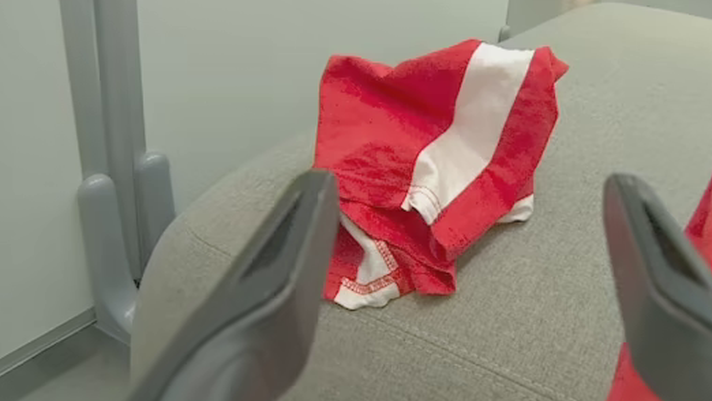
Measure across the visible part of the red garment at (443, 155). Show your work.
Actual size ≈ 15.4 cm
Edge pixels: (436, 52), (453, 290)
Size in the image = √((453 - 436)² + (290 - 52)²) = 239 px
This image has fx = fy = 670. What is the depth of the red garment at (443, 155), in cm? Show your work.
Depth = focal length × actual size / size in the image = 670 × 15.4 / 239 = 43.2 cm
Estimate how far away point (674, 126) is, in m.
0.629
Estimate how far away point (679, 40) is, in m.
0.981
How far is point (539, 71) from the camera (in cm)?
42.6
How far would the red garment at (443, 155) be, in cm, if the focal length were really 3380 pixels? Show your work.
Depth = focal length × actual size / size in the image = 3380 × 15.4 / 239 = 217.8 cm
